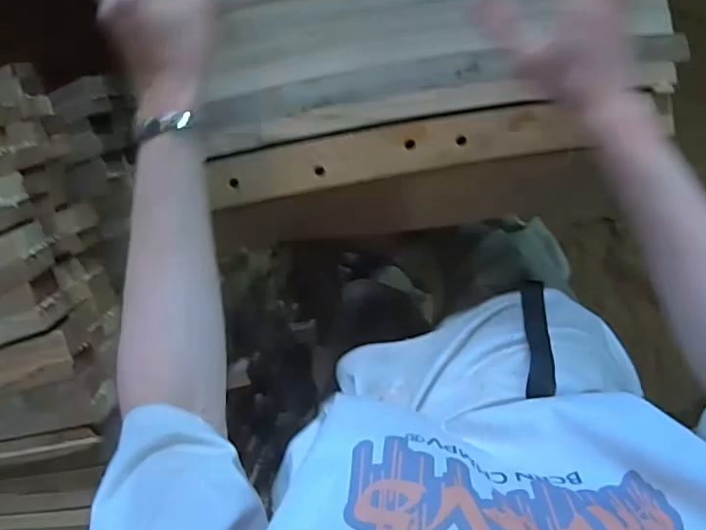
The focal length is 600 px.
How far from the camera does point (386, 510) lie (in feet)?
0.916

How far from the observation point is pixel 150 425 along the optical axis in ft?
1.146

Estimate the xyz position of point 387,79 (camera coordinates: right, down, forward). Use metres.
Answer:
(0.028, -0.153, 0.476)

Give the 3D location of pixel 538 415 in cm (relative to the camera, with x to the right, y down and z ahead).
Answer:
(12.6, 10.2, 38.3)

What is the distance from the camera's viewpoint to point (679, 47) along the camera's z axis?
0.451m

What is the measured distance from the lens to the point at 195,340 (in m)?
0.373

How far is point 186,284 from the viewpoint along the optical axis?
0.375m

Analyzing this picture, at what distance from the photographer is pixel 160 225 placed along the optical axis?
37.5 cm

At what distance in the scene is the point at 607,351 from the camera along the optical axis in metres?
0.496

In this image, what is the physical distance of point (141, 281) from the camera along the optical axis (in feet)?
1.215

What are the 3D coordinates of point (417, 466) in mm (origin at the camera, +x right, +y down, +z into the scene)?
(35, 109, 310)

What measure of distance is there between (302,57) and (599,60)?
0.775 ft

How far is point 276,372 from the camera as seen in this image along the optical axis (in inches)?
37.75
